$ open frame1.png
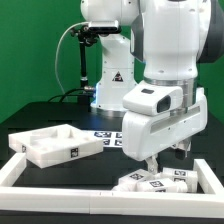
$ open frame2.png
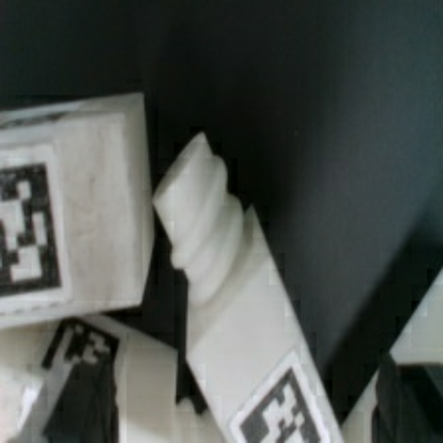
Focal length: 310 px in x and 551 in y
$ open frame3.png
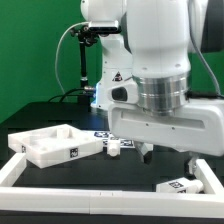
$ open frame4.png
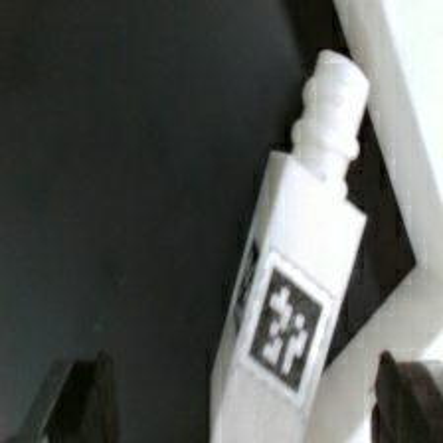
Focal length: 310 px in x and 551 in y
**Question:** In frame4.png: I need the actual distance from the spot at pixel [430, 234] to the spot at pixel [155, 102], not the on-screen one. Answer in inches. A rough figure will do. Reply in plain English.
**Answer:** That's roughly 4 inches.

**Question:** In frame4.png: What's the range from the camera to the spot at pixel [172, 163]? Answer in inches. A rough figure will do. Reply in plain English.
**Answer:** Roughly 5 inches from the viewpoint.

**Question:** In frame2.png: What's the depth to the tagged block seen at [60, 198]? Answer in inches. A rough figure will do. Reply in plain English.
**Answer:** About 3 inches.

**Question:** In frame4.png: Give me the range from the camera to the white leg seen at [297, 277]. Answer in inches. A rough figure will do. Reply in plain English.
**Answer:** About 4 inches from the camera.

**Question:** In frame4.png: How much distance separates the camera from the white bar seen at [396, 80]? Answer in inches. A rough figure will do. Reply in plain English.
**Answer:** 4 inches, roughly.

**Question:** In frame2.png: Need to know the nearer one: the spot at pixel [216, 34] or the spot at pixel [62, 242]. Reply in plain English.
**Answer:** The spot at pixel [62, 242].

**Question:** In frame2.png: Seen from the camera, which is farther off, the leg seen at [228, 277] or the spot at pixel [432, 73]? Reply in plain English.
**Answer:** It's the spot at pixel [432, 73].

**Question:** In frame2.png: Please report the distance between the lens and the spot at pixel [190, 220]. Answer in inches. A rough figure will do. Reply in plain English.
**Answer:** Roughly 4 inches.

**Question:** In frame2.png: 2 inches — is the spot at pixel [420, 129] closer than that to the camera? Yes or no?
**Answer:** No

